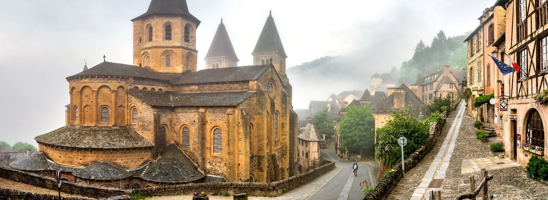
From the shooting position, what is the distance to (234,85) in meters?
25.5

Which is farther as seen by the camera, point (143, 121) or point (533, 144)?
point (143, 121)

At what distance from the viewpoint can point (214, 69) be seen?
2900 cm

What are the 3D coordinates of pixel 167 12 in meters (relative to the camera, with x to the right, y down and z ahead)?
(-10.92, -8.99, 30.81)

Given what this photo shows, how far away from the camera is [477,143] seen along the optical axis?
64.6 feet

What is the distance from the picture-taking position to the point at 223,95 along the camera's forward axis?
985 inches

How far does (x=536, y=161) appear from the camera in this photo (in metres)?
10.3

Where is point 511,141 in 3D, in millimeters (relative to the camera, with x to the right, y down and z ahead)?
(11349, 1967, 14344)

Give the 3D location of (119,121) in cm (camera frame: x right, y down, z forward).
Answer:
(-1315, 178, 2558)

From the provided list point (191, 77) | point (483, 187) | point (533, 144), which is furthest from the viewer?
point (191, 77)

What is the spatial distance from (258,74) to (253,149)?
20.6 ft

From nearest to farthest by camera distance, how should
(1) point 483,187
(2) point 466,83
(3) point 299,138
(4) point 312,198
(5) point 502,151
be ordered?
1. (1) point 483,187
2. (5) point 502,151
3. (4) point 312,198
4. (2) point 466,83
5. (3) point 299,138

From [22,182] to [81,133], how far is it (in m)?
7.10

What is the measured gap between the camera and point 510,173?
11.8 metres

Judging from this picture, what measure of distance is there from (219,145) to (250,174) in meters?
3.44

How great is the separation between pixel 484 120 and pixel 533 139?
15520 mm

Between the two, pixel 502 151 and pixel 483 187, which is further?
pixel 502 151

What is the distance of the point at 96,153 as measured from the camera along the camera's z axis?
22016 mm

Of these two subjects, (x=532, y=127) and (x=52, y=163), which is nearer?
(x=532, y=127)

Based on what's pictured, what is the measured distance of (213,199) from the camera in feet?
58.2

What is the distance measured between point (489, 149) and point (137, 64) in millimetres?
31700

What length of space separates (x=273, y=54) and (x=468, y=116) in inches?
1140

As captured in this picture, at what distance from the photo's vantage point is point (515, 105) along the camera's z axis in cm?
1391
